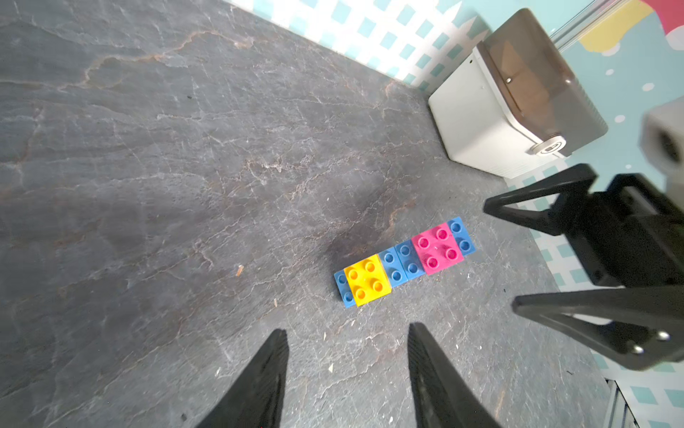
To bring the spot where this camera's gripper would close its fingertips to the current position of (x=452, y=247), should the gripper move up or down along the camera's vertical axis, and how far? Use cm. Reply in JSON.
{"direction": "up", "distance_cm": 2.0}

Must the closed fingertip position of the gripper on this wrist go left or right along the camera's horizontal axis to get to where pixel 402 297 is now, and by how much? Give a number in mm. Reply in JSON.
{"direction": "right", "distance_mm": 68}

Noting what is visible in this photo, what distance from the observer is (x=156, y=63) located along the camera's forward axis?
22.7 centimetres

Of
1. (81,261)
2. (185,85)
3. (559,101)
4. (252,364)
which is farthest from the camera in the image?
(559,101)

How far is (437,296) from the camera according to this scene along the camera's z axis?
32.1 cm

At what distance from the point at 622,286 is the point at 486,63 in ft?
1.32

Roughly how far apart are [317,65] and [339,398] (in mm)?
402

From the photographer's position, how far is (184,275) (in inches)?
6.91

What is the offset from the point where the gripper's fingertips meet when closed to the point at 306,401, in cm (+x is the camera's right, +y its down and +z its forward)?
(-3.0, 9.1, 9.2)

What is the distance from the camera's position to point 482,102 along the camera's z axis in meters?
0.45

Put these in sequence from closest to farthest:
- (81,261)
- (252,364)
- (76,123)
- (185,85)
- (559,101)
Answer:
(252,364) → (81,261) → (76,123) → (185,85) → (559,101)

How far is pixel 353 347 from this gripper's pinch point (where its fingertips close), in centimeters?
15.0

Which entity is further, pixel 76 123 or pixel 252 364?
pixel 76 123

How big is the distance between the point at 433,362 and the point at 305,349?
0.16 metres

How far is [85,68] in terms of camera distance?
192 millimetres

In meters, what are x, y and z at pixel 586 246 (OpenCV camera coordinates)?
(0.208, 0.031, 0.205)

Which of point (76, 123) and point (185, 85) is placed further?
point (185, 85)

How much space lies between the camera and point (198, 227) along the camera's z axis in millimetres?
193

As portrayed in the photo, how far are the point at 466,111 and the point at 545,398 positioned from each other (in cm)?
47.3

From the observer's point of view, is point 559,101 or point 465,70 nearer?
point 559,101

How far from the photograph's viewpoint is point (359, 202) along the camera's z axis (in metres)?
0.31

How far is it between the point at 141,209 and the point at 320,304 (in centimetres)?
16.0

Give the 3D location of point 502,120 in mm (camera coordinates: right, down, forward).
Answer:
(275, -143, 418)

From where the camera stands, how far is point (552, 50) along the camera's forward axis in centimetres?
37.7

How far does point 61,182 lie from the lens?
158mm

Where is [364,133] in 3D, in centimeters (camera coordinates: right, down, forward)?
(3.1, -11.0, 37.5)

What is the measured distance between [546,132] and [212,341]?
1.973 ft
